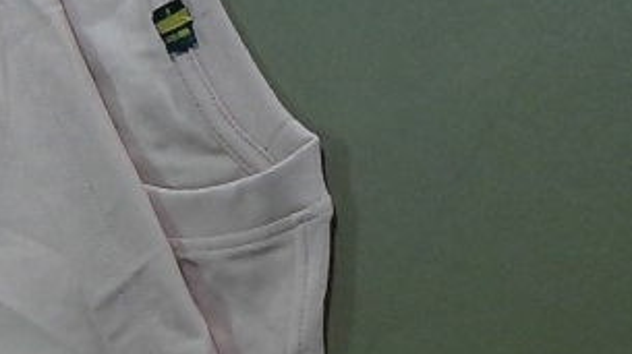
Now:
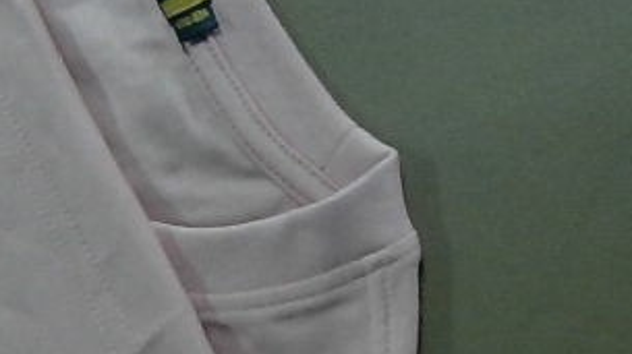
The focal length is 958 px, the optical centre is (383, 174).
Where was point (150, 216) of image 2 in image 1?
[143, 180]
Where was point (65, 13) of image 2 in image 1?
[89, 29]
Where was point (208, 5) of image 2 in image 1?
[189, 25]
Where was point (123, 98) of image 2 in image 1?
[127, 93]
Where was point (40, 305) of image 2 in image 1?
[64, 243]
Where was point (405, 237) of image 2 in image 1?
[321, 200]
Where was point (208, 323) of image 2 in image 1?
[181, 260]
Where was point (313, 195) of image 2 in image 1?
[259, 168]
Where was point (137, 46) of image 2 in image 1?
[138, 55]
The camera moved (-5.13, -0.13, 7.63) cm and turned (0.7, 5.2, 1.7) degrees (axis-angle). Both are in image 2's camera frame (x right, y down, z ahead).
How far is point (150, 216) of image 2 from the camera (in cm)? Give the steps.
In image 1: (143, 180)
Lens distortion: small
With the camera's turn undone = (143, 180) rotated by (-0.7, -5.2, -1.7) degrees = (49, 201)
Parallax in x = 49 - 150 = -101 px
Pixels from centre = 49 - 383 = -334 px
Depth = (focal length * move right - pixels from centre * move ahead) / parallax = (958 * (-5.13) - (-334) * 7.63) / (-101) = (-4914.54 - (-2548.42)) / (-101) = -2366.12 / (-101) = 23.4 cm
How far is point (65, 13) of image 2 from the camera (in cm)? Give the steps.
In image 1: (89, 29)
Lens distortion: small
With the camera's turn undone = (89, 29) rotated by (-0.7, -5.2, -1.7) degrees = (-13, 47)
Parallax in x = -13 - 65 = -78 px
Pixels from centre = -13 - 383 = -396 px
Depth = (focal length * move right - pixels from centre * move ahead) / parallax = (958 * (-5.13) - (-396) * 7.63) / (-78) = (-4914.54 - (-3021.48)) / (-78) = -1893.06 / (-78) = 24.3 cm
